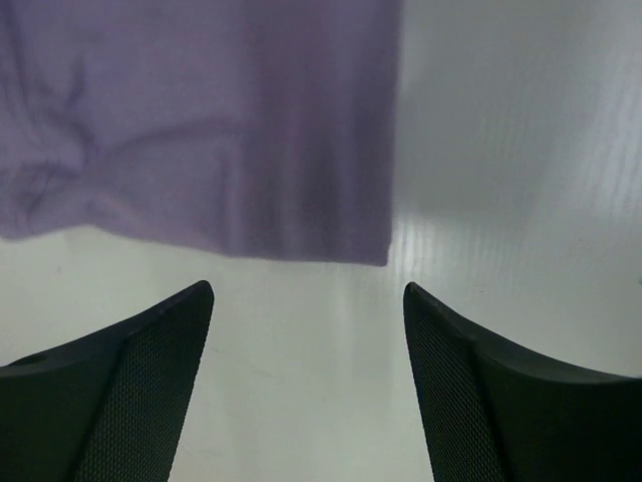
- Judging from the image, how far is the lavender shirt near <201, 121> from point <479, 113>?
- About 0.124 metres
- Check if point <259, 331> is closer to camera than point <479, 113>. Reply YES or NO.
- NO
- Please report the distance between the lens and point <367, 267>.
- About 0.197 metres
- In this picture, how far from the camera is point <414, 277>?
- About 0.193 metres
- What is the distance between the camera and the lavender shirt near <201, 121>?
- About 0.186 metres
- Determine whether point <451, 199> or point <50, 166> is closer to the camera.
- Point <451, 199>
